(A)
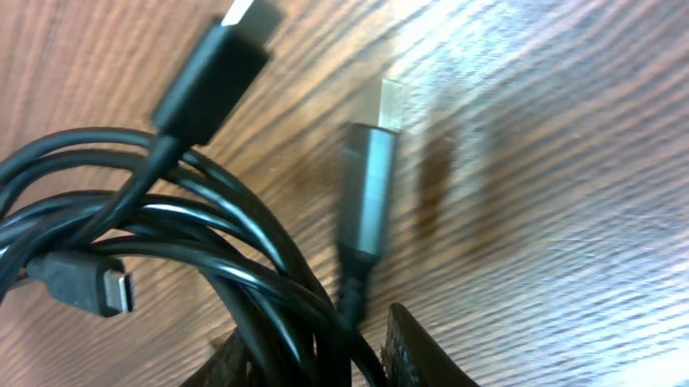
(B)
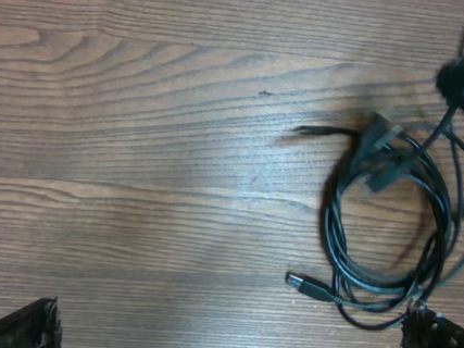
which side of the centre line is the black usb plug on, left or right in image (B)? Right
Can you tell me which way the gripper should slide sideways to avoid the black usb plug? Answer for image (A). Right
